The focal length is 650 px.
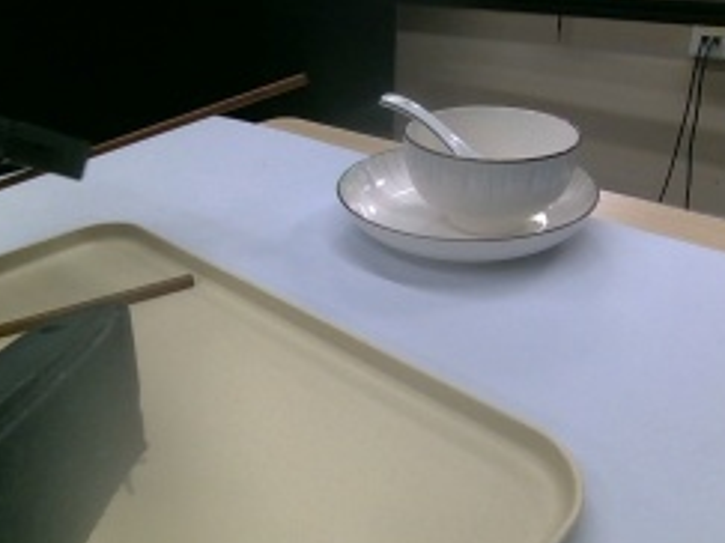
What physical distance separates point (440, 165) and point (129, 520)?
0.825 feet

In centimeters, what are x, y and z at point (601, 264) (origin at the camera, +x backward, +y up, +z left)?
(-40.5, 0.5, -15.2)

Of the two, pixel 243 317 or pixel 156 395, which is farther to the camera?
pixel 243 317

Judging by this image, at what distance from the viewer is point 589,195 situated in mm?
427

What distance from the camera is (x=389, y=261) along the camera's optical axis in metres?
0.424

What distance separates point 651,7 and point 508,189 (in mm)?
1028

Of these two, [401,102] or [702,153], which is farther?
[702,153]

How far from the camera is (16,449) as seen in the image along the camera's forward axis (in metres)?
0.065

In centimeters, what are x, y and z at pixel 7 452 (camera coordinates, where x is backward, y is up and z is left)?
(-6.3, -1.7, 3.4)

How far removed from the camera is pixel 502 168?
37.7cm

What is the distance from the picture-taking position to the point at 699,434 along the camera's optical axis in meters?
0.271

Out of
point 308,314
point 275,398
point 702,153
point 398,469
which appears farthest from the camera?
point 702,153

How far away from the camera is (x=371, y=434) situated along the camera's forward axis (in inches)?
10.91

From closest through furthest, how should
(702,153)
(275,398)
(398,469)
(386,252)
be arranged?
(398,469) → (275,398) → (386,252) → (702,153)

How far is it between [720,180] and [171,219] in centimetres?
139.3

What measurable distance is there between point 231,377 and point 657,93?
1458 mm

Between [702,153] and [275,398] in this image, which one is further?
[702,153]

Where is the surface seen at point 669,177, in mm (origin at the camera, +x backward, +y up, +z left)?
(-1530, 227, -742)

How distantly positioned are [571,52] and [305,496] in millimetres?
1566

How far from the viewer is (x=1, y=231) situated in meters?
0.492

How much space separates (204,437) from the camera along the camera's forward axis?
0.283m

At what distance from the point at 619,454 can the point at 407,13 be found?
1.791m

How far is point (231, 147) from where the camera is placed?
0.645m
